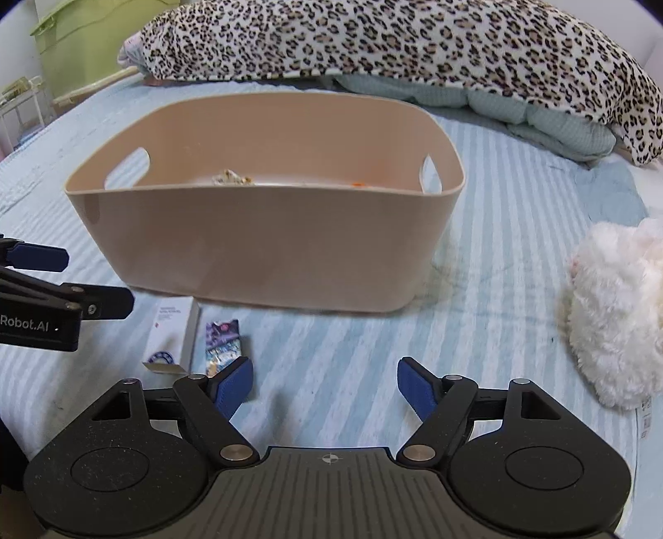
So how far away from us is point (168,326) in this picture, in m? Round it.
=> 0.21 meters.
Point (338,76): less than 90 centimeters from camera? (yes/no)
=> Yes.
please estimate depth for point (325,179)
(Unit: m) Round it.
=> 0.34 meters.
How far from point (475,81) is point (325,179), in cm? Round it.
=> 44 centimeters.
